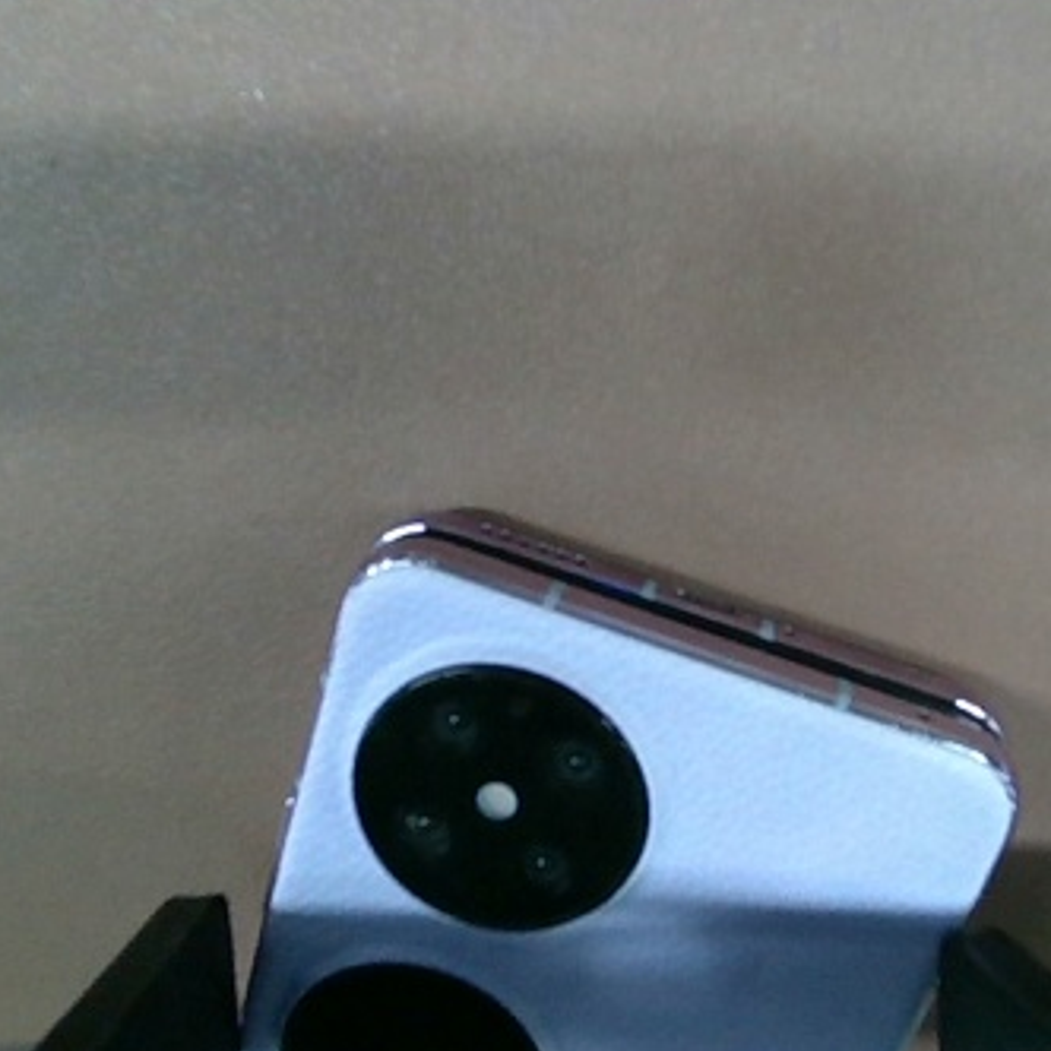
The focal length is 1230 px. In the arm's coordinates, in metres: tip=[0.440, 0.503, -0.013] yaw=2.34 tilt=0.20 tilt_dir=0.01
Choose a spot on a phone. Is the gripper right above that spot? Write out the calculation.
Phone: at (650, 808)
Where the gripper would land: (604, 909)
Offset right in the image ≈ 0.012 m
Offset up in the image ≈ 0.031 m
Image right, in the arm's axes = (cos(yaw), sin(yaw)) = (cos(2.34), sin(2.34)) = (-0.696, 0.718)
Image up, in the arm's axes = (-sin(yaw), cos(yaw)) = (-0.718, -0.696)
Move = offset right × image right + offset up × image up = 0.012 × (-0.696, 0.718) + 0.031 × (-0.718, -0.696) = (-0.031, -0.013) m
New position = tip + move = (0.440, 0.503) + (-0.031, -0.013) = (0.409, 0.490) m
Distance to move = √((-0.031)² + (-0.013)²) = 0.034 m
Lined up (within 0.02 m)? 0.034 ≥ 0.02, so no
